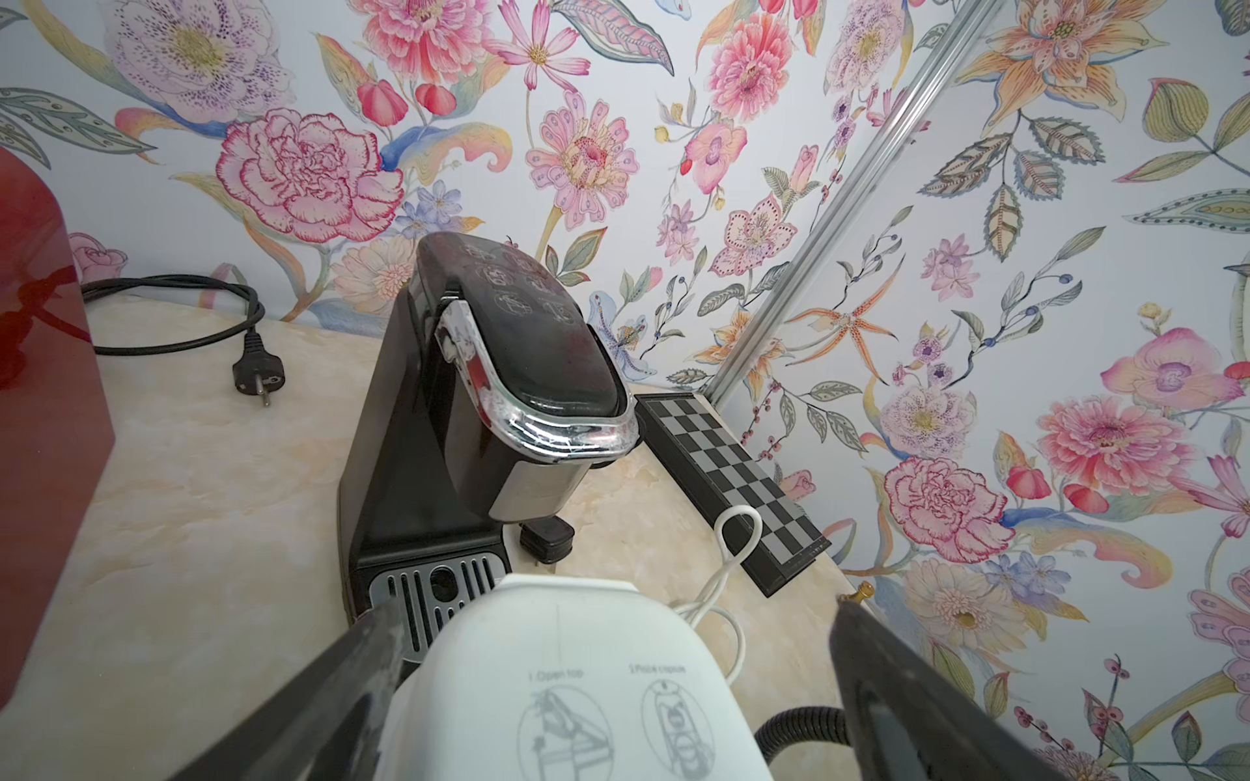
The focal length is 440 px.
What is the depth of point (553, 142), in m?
0.54
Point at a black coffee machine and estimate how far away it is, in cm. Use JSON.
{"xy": [497, 411], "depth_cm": 19.6}
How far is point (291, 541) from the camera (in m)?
0.33
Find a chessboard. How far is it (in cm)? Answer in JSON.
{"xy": [696, 448], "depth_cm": 65.4}
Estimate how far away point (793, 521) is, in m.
0.63
